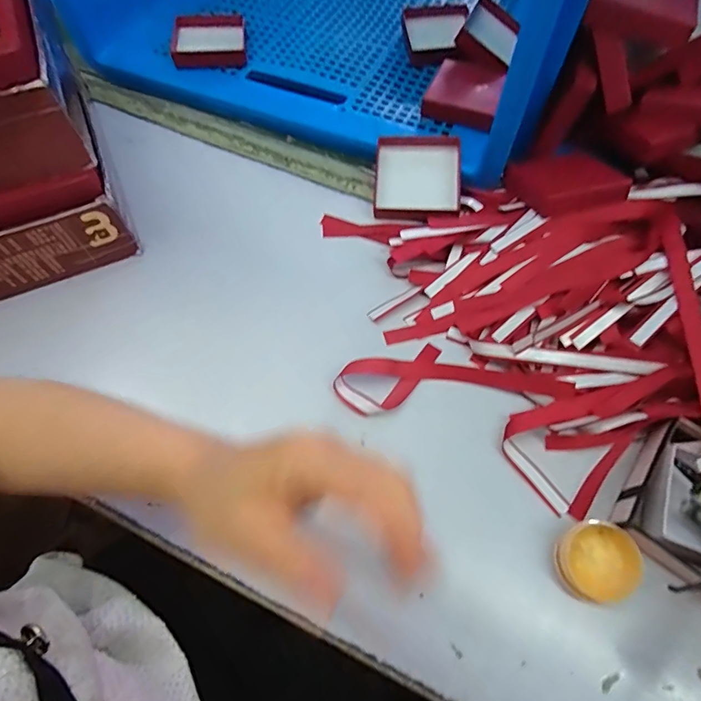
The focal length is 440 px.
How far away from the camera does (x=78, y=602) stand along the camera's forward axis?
0.338 meters

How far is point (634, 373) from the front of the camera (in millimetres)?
367

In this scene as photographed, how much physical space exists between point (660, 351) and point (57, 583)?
534 mm

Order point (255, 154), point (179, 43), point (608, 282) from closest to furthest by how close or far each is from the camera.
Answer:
point (608, 282)
point (255, 154)
point (179, 43)

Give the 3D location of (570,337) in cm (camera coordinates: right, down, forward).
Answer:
(20.0, -1.2, 39.1)

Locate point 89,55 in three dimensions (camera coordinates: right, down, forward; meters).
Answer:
(-0.334, -0.379, 0.584)

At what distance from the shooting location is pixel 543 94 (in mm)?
436

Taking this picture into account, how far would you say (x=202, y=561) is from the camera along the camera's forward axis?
0.335m

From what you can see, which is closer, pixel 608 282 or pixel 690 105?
pixel 608 282

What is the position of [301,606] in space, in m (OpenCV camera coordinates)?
(-0.035, 0.184, 0.314)

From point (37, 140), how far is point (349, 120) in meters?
0.330

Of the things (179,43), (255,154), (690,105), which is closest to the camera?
(690,105)

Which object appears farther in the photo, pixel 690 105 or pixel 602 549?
pixel 690 105

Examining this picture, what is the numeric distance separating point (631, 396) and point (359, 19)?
2.079 ft

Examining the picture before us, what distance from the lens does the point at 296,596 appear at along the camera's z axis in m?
0.315

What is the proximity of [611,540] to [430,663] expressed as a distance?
0.518ft

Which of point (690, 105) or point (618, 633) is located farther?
point (690, 105)

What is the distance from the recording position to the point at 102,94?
600 mm

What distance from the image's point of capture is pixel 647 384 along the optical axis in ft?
1.158

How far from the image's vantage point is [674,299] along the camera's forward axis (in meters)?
0.371

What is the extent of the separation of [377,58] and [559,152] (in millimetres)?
293

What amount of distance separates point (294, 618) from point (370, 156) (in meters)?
0.469

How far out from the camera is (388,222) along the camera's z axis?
48.0 centimetres
